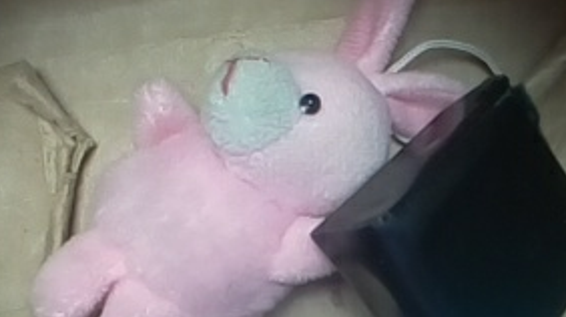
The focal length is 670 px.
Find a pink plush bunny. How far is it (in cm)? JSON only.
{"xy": [197, 241], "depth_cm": 12.5}
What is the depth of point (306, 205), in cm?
12.7
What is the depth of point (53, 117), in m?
0.152
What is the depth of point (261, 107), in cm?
12.0
